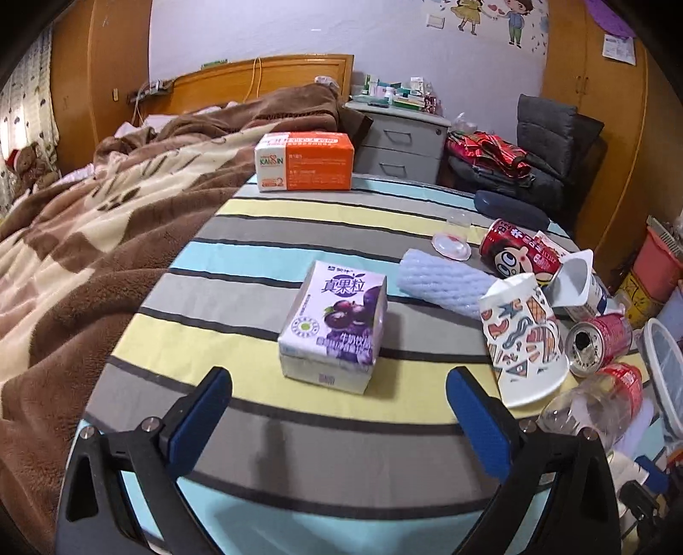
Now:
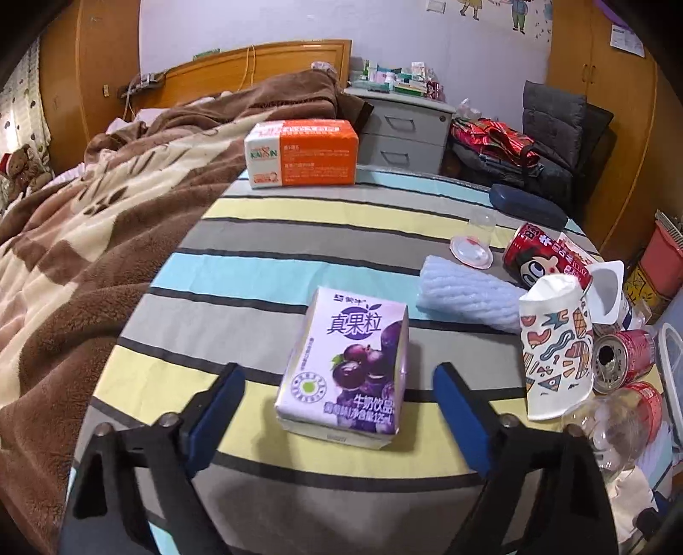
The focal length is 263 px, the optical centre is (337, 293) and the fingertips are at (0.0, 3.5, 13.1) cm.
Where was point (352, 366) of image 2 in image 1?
[340, 314]
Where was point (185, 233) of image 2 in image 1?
[199, 227]
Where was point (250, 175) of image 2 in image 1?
[258, 180]
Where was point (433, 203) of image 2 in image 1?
[420, 207]
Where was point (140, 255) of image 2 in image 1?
[156, 246]
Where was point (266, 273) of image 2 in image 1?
[272, 258]
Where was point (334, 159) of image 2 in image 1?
[332, 167]
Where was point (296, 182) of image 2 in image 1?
[299, 186]
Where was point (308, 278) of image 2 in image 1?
[307, 263]
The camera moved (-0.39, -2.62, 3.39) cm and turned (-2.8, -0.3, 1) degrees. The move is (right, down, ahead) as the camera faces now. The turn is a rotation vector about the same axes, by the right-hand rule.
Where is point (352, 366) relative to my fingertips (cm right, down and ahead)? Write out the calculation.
Match in image 1: (340, 314)
Lens distortion: small
With the camera's turn undone = (340, 314) rotated by (2.8, 0.3, -1) degrees = (342, 301)
Disparity in y = 301 − 366 = -65 px
Pixels from centre = 301 − 293 = 8 px
Depth = (focal length × move down − pixels from centre × move ahead) ÷ disparity = (263 × (-2.62) − 8 × 3.39) ÷ (-65) = (-689.06 − 27.12) ÷ (-65) = -716.18 ÷ (-65) = 11.0 cm
Right of the camera = (x − centre x) × depth ÷ focal length = (352 − 337) × 11.0 ÷ 263 = 0.6 cm
Down from the camera = (y − centre y) × depth ÷ focal length = (366 − 293) × 11.0 ÷ 263 = 3.1 cm
Offset = (right, down, depth) − fingertips = (0.6, 3.1, 11.0) − (0.0, 3.5, 13.1) = (0.6, -0.4, -2.1) cm
Is that point where the fingertips would close? yes
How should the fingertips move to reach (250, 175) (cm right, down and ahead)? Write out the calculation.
Match in image 1: (258, 180)
Lens distortion: too large to triangulate
Depth ≈ 27.0 cm
Right of the camera ≈ -10.1 cm
Down from the camera ≈ -13.7 cm
Offset = (right, down, depth) − fingertips = (-10.1, -13.7, 27.0) − (0.0, 3.5, 13.1) = (-10.1, -17.2, 13.9) cm
Is that point where the fingertips would close? no
